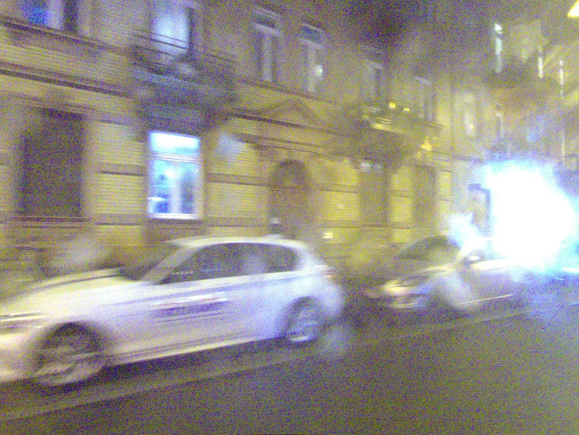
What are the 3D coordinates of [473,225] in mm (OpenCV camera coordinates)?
(7011, 284, 13722)

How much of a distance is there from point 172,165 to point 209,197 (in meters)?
1.15

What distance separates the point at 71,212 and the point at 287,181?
548 cm

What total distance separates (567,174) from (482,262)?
51.8 feet

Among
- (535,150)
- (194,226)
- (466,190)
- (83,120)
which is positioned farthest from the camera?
(535,150)

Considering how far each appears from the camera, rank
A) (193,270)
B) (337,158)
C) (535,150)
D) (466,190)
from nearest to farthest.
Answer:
(193,270) < (337,158) < (466,190) < (535,150)

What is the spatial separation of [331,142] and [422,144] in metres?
4.17

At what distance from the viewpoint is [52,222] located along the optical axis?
7172mm

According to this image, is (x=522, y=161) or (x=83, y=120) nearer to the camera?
(x=83, y=120)

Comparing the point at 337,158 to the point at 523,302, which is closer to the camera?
the point at 523,302

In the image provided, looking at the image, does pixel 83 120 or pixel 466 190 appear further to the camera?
pixel 466 190

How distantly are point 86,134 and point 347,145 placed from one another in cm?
720

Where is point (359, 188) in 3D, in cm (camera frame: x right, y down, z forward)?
(227, -89, 1159)

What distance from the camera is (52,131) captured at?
24.1 feet

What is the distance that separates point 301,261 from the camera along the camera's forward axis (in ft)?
16.2

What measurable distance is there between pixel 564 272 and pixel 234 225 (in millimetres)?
9891

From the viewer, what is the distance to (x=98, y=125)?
25.0 ft

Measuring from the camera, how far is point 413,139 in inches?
455

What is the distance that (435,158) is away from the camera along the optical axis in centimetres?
1362

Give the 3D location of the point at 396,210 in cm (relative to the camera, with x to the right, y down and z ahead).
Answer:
(373, -23, 1247)

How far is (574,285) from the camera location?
10509 millimetres

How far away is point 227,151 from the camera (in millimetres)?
9169

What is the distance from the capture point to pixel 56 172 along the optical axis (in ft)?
24.0
